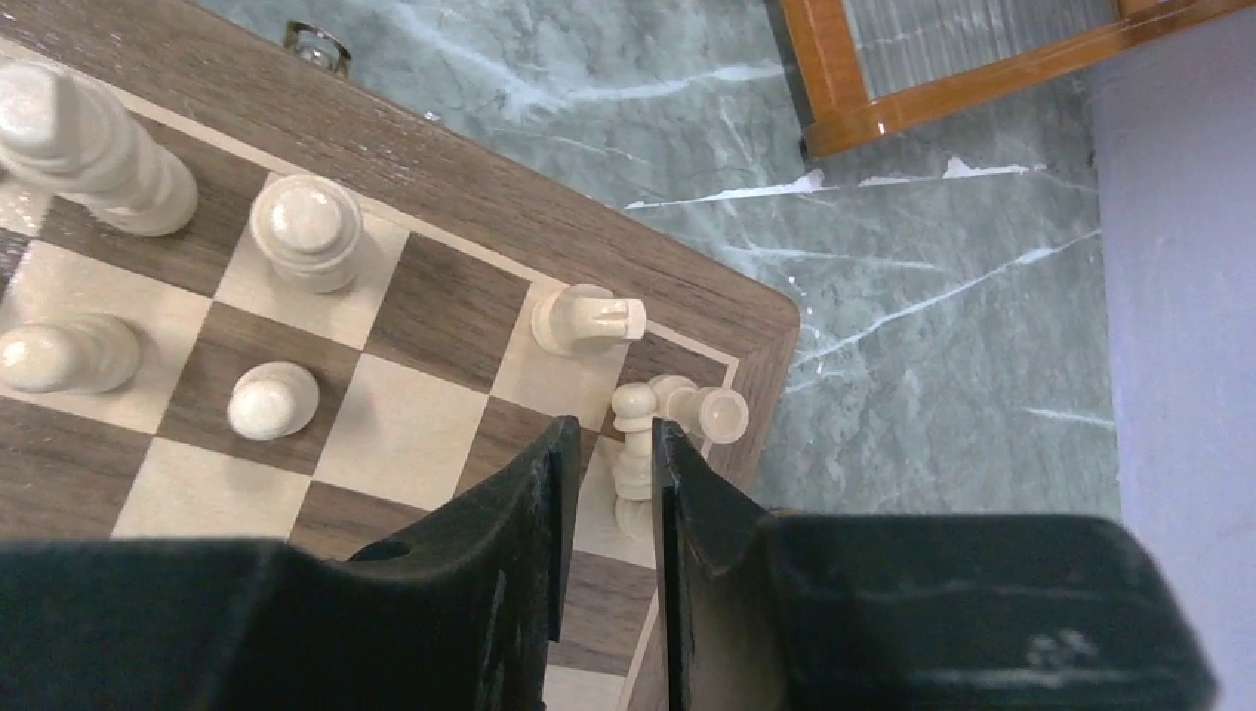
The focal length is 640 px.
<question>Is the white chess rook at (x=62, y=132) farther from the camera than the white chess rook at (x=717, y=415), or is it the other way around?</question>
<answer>The white chess rook at (x=717, y=415)</answer>
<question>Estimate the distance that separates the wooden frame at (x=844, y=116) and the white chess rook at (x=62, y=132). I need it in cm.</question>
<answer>Roughly 18.1 cm</answer>
